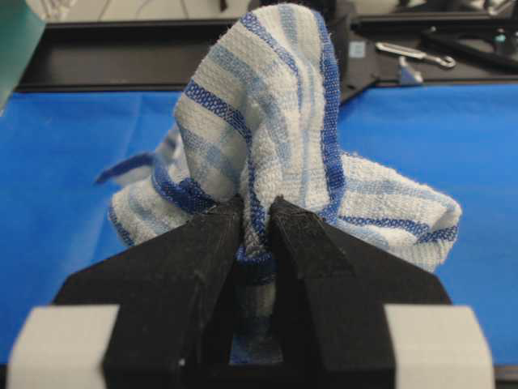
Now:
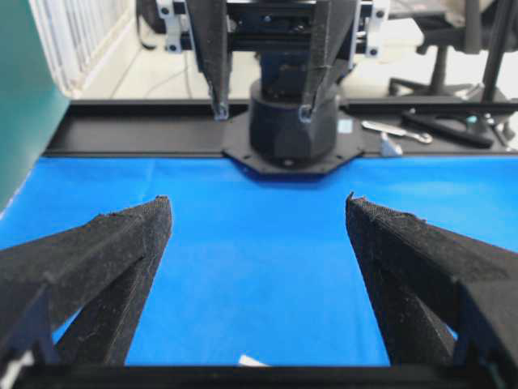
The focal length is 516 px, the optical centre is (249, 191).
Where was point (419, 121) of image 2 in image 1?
[440, 42]
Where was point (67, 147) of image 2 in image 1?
[44, 79]
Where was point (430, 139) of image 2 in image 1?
[453, 63]
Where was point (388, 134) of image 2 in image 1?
[406, 58]
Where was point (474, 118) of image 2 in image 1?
[503, 37]
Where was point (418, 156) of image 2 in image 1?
[439, 85]
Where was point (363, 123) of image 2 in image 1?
[377, 45]
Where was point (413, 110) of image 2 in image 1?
[434, 28]
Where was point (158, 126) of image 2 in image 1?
[146, 53]
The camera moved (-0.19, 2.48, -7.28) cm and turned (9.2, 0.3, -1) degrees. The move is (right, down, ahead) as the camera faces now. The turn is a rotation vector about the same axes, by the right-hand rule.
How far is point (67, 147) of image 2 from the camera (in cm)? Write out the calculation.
In image 1: (44, 79)
Lens distortion: small
Without the rotation = (44, 79) rotated by (-9.2, -0.3, 1) degrees = (47, 160)
Shift in x = 47 - 67 = -20 px
Pixels from centre = 47 - 249 = -202 px
Depth = (focal length * move right - pixels from centre * move ahead) / shift = (516 * (-0.19) - (-202) * (-7.28)) / (-20) = (-98.04 - 1470.56) / (-20) = -1568.6 / (-20) = 78.4 cm
